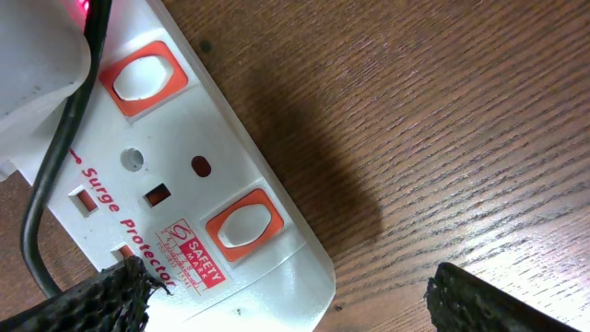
Query: Say the depth of the socket at <184, 175>. [mm]
Result: 96
Query: the move, not forward, that aims the claw at the socket at <184, 175>? [mm] Use signs: + is right and up.
Result: (-35, 28)
